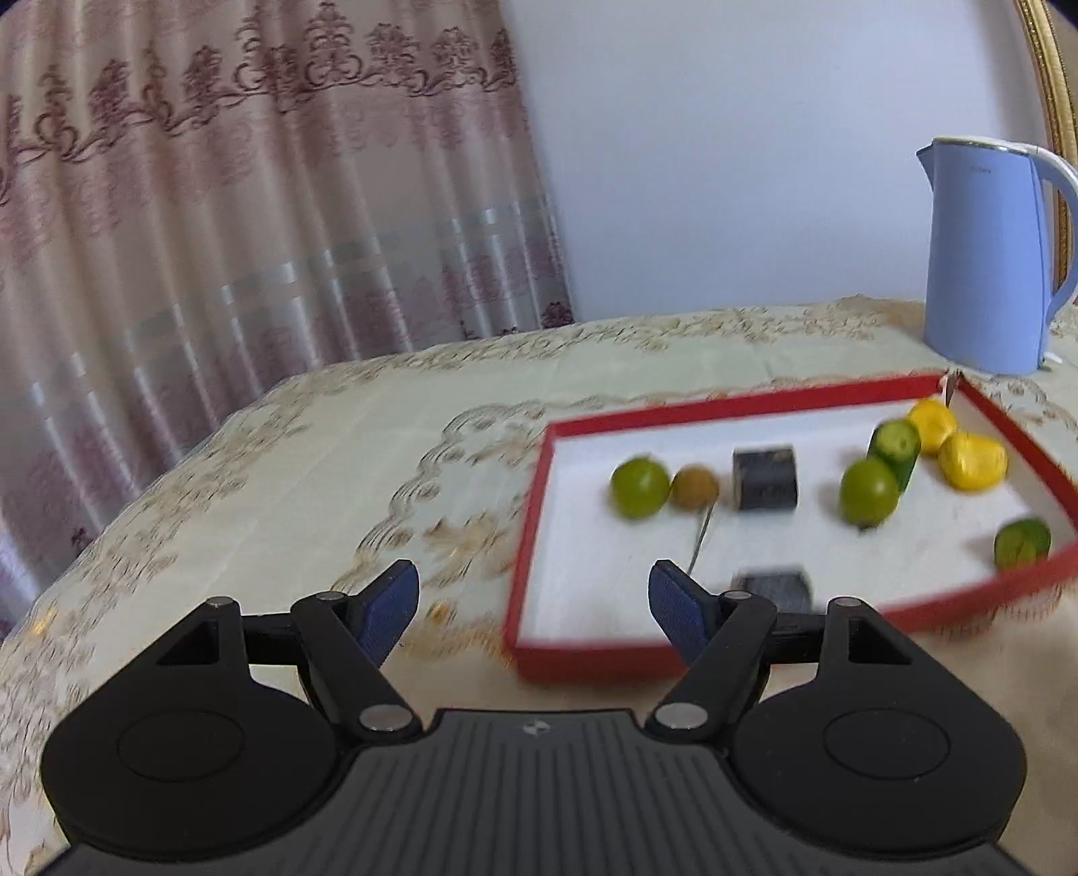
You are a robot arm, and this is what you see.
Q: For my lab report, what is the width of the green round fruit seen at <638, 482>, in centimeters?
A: The estimated width of the green round fruit seen at <638, 482> is 3.3 cm.
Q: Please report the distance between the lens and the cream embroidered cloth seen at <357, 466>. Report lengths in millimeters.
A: In camera coordinates, the cream embroidered cloth seen at <357, 466> has a depth of 422 mm.
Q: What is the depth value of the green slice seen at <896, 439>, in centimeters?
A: The camera is separated from the green slice seen at <896, 439> by 23.7 cm.
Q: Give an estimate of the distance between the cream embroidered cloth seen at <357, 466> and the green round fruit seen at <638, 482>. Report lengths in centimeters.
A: A string stretched from the cream embroidered cloth seen at <357, 466> to the green round fruit seen at <638, 482> would measure 26.0 cm.
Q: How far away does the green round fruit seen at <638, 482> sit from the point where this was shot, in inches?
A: The camera sees the green round fruit seen at <638, 482> at a depth of 10.6 in.
